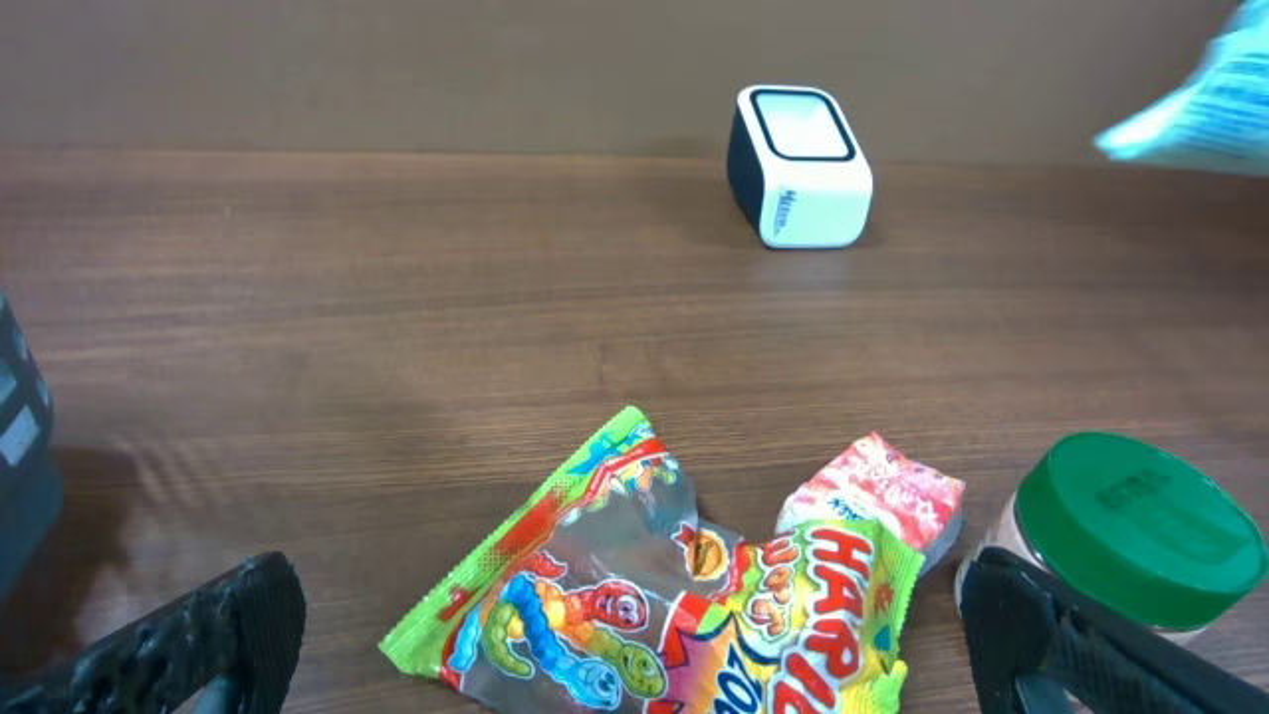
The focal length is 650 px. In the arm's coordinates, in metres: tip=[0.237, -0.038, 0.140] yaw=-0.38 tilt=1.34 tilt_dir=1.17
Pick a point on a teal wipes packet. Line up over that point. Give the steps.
Teal wipes packet: pixel (1200, 129)
Where the gripper would land: below the picture
Gap right in the picture ≈ 0.153 m
Gap up in the picture ≈ 0.122 m
Picture right, in the arm's axes = (cos(yaw), sin(yaw)) = (cos(-0.38), sin(-0.38)) = (0.929, -0.371)
Picture up, in the arm's axes = (-sin(yaw), cos(yaw)) = (0.371, 0.929)
Move = gap right · picture right + gap up · picture up = 0.153 · (0.929, -0.371) + 0.122 · (0.371, 0.929) = (0.187, 0.057) m
Target = tip + move = (0.237, -0.038) + (0.187, 0.057) = (0.424, 0.019) m
Length of the move = √(0.187² + 0.057²) = 0.195 m
Lined up to begin with (within 0.02 m)? 0.195 ≥ 0.02, so no
